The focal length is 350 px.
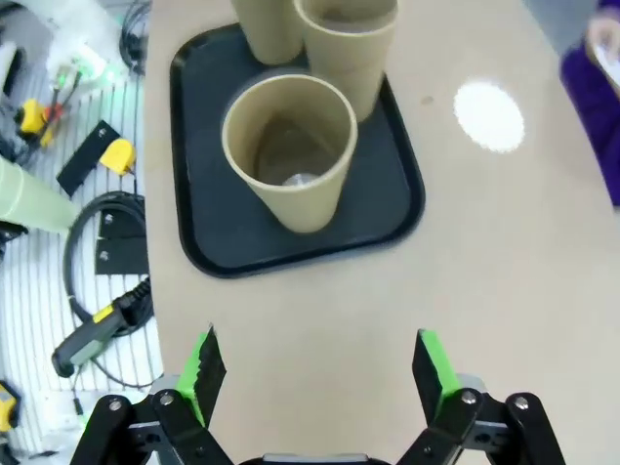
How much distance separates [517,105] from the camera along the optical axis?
0.390 metres

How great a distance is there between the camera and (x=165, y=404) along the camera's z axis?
3.51 inches

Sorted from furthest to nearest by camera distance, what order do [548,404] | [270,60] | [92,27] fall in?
[92,27], [270,60], [548,404]

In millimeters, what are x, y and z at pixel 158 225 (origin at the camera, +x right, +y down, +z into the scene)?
(-171, -9, 376)

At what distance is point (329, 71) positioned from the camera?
0.296 metres

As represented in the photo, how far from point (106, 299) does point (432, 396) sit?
1.793ft

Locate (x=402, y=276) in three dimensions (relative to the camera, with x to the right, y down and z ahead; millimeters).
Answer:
(95, 45, 352)

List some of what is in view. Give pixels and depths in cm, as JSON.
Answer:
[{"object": "coaster", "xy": [490, 115], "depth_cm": 38.8}, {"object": "tray", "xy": [291, 256], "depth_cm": 35.8}]

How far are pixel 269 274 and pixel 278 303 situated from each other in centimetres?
3.0

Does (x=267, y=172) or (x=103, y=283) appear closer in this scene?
(x=267, y=172)

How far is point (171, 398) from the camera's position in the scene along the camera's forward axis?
0.093 metres

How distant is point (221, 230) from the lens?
1.210 ft

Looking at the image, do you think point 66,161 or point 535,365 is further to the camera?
point 66,161

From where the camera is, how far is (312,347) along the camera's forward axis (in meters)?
0.340

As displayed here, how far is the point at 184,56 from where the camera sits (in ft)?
1.387

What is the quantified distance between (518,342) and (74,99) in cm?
87.1

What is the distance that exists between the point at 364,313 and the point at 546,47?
49.3 centimetres

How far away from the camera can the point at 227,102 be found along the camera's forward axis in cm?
40.5
